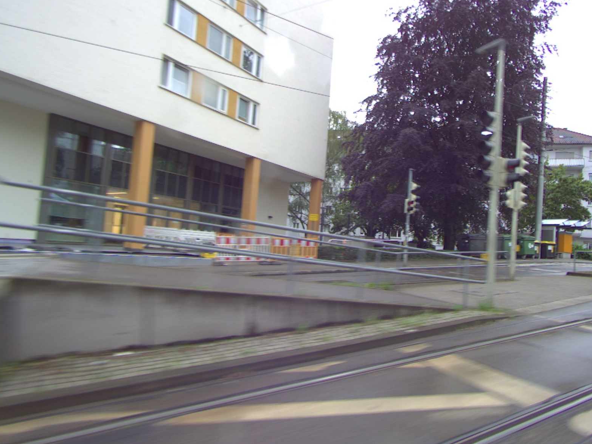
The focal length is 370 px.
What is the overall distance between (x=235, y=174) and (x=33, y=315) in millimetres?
22272

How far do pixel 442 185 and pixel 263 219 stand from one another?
12011 millimetres

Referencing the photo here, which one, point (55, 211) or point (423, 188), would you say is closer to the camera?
point (55, 211)

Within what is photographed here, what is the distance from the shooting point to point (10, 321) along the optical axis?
3.68m

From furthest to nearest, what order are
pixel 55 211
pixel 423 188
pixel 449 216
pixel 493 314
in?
pixel 449 216 > pixel 423 188 > pixel 55 211 > pixel 493 314

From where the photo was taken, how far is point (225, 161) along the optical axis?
21.4 m

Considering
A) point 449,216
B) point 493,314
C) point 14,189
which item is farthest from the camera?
point 449,216

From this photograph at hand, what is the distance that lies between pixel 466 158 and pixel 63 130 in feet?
68.4

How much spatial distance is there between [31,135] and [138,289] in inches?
520

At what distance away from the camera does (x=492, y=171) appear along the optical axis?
722cm

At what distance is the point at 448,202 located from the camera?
22.6 metres

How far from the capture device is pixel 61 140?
19.1 metres

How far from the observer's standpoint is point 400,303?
7681 millimetres

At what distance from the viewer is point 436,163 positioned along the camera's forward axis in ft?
68.3

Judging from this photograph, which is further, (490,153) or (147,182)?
(147,182)

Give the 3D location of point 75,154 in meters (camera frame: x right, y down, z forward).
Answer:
(-11.39, -3.36, 19.86)

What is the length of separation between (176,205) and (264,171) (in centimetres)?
571

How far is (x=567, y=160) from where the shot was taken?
4592 cm

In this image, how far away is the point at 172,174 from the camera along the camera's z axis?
22.4 metres

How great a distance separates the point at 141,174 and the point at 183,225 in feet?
18.3

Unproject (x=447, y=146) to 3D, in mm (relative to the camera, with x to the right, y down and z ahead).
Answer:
(8282, -3960, 20015)

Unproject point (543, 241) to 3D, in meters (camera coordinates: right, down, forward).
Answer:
(16.72, 1.27, 24.40)

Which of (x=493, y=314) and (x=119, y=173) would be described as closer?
(x=493, y=314)
